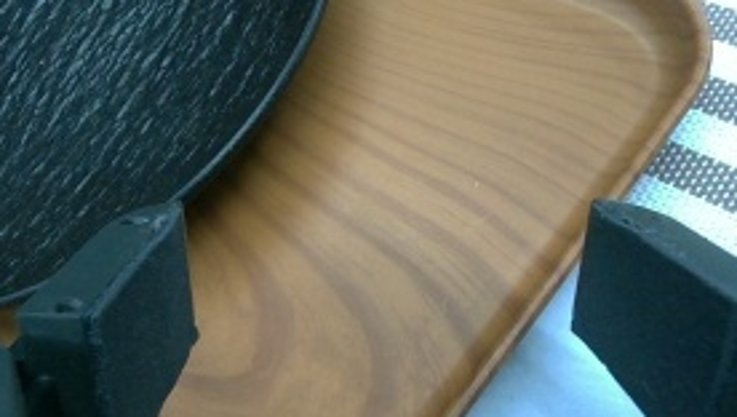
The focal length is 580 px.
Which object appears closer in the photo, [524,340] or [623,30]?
[524,340]

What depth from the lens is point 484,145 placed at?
153 millimetres

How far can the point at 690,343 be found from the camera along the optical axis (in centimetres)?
7.8

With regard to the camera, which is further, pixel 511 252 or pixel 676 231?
pixel 511 252

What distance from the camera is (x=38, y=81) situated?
190mm

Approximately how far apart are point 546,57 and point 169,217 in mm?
114

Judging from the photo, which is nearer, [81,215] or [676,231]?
[676,231]

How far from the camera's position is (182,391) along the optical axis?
138mm

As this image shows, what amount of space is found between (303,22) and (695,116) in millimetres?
104

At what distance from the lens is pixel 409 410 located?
0.125 meters

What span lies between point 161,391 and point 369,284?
2.50 inches

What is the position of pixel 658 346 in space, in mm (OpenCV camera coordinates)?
(42, 20, 84)

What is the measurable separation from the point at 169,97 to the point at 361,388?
0.338 feet

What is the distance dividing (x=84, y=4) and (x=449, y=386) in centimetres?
17.6

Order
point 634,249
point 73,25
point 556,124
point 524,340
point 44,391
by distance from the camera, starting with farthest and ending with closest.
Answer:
point 73,25 > point 556,124 > point 524,340 > point 634,249 > point 44,391

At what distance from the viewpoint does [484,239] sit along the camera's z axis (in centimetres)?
14.1

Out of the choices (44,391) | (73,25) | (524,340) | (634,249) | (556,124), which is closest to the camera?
(44,391)

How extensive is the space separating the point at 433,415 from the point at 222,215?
0.079m

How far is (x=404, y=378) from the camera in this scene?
128mm

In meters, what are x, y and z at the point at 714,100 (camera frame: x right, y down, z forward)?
(0.087, -0.027, 0.151)

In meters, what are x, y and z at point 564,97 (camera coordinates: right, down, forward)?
(0.051, -0.028, 0.155)

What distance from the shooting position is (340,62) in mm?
178

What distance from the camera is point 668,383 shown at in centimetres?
8.2
